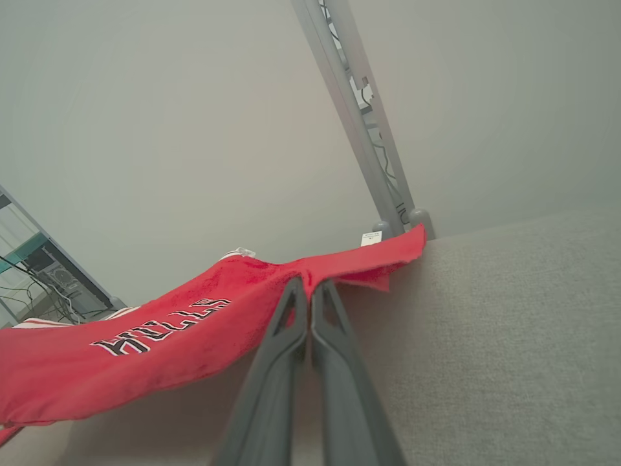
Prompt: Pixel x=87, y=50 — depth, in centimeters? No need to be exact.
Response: 62 cm.

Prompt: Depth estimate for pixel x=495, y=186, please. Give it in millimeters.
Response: 570 mm.

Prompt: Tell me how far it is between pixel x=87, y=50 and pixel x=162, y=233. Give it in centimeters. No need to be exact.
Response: 42 cm.

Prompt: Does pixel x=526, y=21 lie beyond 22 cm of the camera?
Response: Yes.

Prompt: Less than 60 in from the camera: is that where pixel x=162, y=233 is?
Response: Yes.

